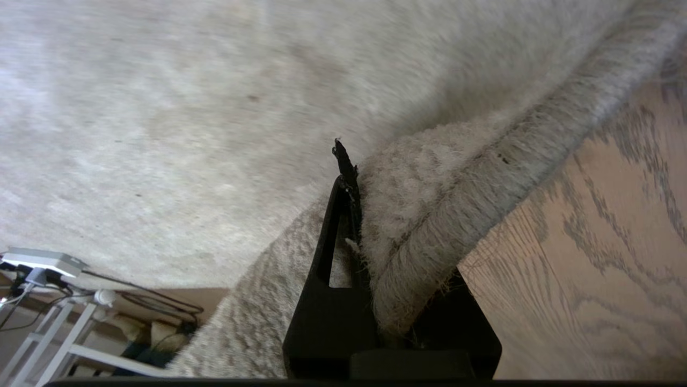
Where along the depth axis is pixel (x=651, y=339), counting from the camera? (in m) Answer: 0.36 metres
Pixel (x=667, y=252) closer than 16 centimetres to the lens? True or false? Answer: False
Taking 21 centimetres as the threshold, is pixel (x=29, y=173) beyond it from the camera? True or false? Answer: True
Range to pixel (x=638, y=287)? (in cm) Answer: 28 centimetres
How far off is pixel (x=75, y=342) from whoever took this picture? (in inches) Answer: 43 inches
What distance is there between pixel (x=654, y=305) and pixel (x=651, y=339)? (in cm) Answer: 9 centimetres
